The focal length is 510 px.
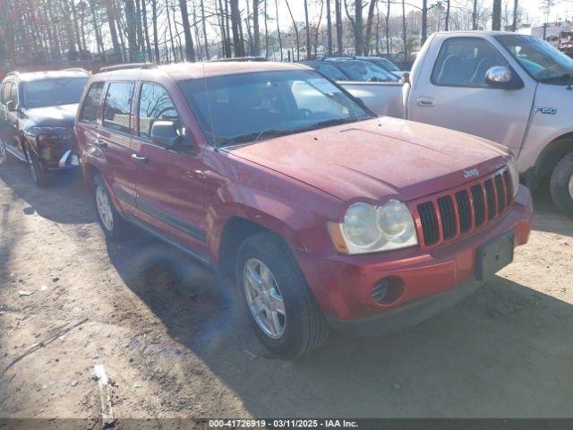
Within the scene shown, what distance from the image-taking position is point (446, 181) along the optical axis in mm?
2824

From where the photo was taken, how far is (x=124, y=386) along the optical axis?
3123mm

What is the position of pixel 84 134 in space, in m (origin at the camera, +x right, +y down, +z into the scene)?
(-2.21, -0.88, 5.52)

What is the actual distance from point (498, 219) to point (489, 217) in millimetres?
116

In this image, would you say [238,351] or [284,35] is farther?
[284,35]

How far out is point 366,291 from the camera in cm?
253

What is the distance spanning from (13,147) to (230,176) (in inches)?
320

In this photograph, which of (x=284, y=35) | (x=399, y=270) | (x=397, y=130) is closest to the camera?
(x=399, y=270)

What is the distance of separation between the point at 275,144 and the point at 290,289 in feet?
3.54

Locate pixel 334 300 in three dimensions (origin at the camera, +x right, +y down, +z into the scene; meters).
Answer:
(0.25, 0.44, 2.61)

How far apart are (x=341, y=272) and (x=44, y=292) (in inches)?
124

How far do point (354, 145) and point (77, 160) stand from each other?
5659 mm

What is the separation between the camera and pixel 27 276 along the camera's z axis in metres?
4.90

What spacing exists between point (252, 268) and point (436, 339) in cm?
129

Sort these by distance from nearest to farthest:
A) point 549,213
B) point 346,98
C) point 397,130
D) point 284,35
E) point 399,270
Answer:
point 399,270 → point 397,130 → point 346,98 → point 549,213 → point 284,35

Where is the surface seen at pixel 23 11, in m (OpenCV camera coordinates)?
(-10.86, -8.42, 20.88)

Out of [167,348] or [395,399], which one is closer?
[395,399]

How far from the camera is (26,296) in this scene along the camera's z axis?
176 inches

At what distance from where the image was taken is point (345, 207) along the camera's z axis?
257 centimetres

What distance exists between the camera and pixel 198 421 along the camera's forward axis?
2.78m

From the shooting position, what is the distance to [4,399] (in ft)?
10.2

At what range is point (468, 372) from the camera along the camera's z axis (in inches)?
116
